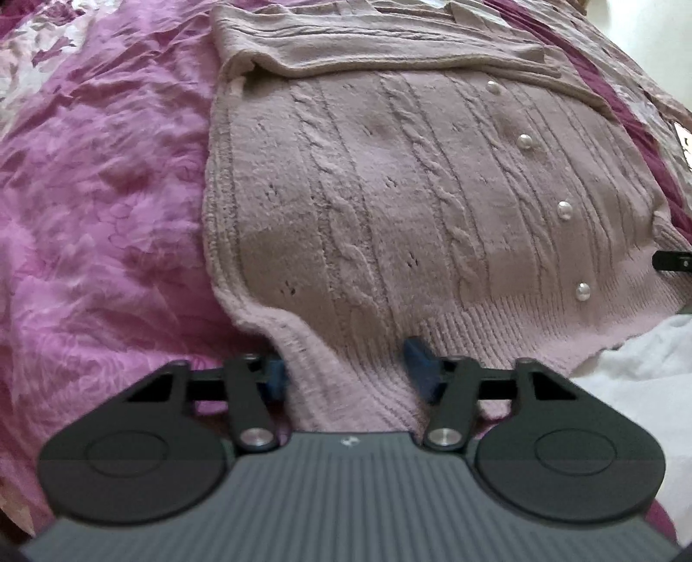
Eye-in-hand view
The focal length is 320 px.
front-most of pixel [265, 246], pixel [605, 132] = pixel [265, 246]
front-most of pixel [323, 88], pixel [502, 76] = pixel [323, 88]
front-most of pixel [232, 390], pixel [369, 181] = pixel [232, 390]
